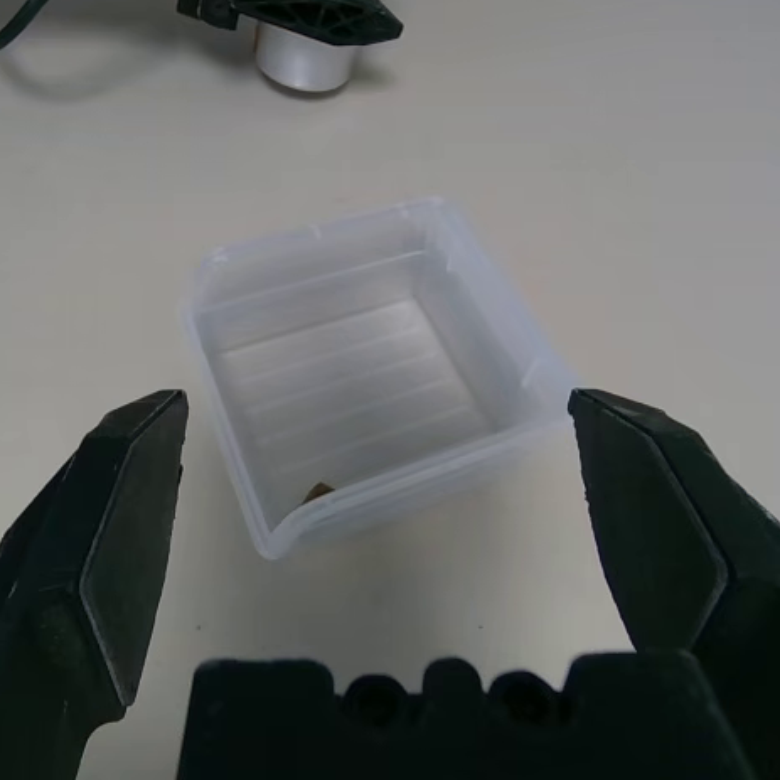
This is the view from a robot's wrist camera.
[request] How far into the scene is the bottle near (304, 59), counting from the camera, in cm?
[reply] 32.1 centimetres
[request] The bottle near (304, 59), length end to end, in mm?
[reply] 49 millimetres
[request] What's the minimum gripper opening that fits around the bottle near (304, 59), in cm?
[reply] 2.5 centimetres
